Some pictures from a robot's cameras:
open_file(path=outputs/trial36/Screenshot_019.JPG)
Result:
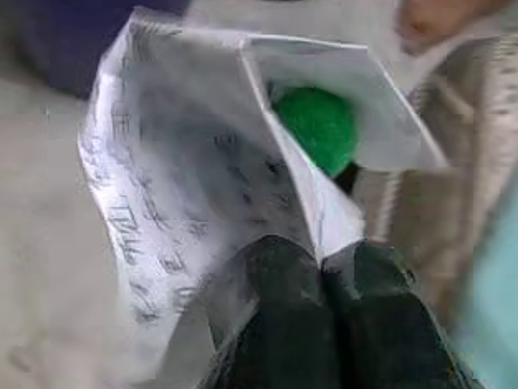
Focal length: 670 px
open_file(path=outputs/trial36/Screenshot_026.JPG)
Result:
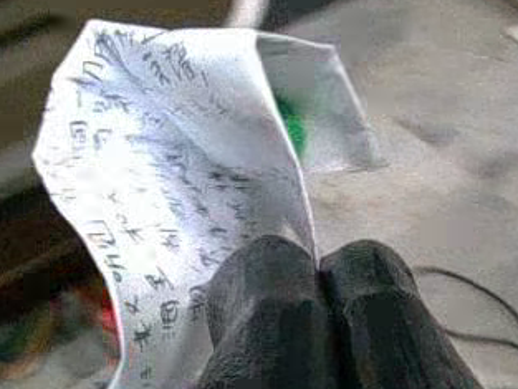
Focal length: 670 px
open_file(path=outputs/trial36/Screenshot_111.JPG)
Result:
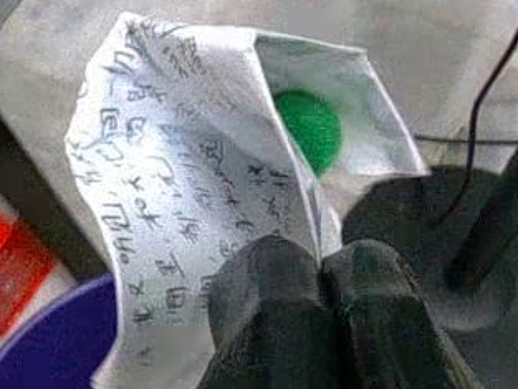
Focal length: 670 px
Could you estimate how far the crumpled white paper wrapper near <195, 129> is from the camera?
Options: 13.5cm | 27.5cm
13.5cm

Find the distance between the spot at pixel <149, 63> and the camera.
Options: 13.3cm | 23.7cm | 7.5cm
13.3cm

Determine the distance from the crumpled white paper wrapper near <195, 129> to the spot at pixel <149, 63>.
1.5cm

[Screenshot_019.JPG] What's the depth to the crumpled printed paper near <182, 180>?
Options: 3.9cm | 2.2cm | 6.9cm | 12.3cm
12.3cm

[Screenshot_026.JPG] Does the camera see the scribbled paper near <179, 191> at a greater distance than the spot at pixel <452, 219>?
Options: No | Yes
No

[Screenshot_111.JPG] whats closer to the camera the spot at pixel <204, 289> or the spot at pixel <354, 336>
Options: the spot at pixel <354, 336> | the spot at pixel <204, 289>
the spot at pixel <354, 336>

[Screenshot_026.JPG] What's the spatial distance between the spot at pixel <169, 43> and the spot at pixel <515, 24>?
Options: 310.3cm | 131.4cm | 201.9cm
131.4cm

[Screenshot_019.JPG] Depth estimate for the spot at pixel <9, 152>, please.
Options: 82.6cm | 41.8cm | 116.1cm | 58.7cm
82.6cm

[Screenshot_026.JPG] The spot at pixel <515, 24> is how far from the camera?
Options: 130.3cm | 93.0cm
130.3cm

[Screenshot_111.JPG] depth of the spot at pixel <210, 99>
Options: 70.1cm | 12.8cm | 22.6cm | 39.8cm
12.8cm

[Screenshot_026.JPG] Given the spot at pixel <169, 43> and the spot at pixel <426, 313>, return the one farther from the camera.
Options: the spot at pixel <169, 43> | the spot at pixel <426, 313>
the spot at pixel <169, 43>

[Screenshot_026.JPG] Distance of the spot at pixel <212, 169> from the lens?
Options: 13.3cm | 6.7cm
13.3cm

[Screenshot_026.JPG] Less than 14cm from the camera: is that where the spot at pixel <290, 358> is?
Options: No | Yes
Yes

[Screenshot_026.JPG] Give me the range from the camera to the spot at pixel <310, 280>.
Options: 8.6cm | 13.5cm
8.6cm

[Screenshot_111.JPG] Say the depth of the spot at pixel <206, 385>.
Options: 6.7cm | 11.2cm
6.7cm

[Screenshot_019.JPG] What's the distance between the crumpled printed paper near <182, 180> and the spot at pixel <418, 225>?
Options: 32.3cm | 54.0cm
32.3cm

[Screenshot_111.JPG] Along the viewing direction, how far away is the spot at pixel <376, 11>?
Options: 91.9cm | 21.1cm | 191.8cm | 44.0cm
91.9cm

